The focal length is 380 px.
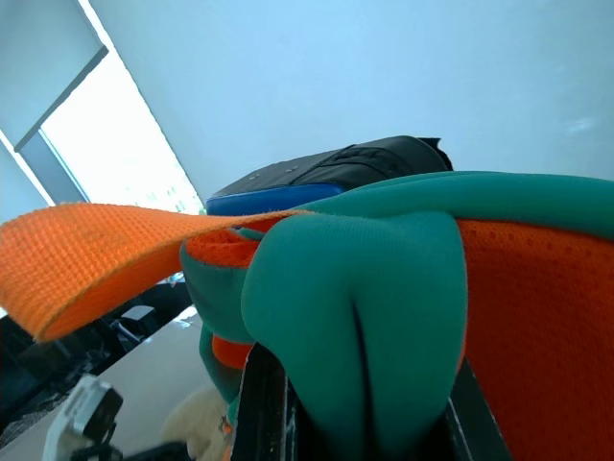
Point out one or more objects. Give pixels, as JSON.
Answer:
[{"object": "bright window", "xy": [126, 163]}]

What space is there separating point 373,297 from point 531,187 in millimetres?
43

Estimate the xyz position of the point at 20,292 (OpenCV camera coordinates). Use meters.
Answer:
(-0.047, 0.010, 0.063)

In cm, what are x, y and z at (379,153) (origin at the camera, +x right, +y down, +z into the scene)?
(7.7, -7.7, 37.6)

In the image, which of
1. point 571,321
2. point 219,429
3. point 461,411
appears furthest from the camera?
point 219,429

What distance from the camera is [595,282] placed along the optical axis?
0.072 m

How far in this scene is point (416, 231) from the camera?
0.063 metres

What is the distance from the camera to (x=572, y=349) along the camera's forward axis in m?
0.079

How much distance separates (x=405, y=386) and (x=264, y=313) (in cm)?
2.4

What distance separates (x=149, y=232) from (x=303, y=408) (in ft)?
0.137

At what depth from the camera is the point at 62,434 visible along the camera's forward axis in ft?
0.887

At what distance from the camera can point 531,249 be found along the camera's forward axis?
0.075 m

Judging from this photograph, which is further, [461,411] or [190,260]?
[190,260]

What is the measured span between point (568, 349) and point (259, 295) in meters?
0.068

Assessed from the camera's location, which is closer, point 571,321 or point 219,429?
point 571,321

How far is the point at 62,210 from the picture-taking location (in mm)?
71

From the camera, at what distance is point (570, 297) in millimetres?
75

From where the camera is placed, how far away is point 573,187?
0.072 m
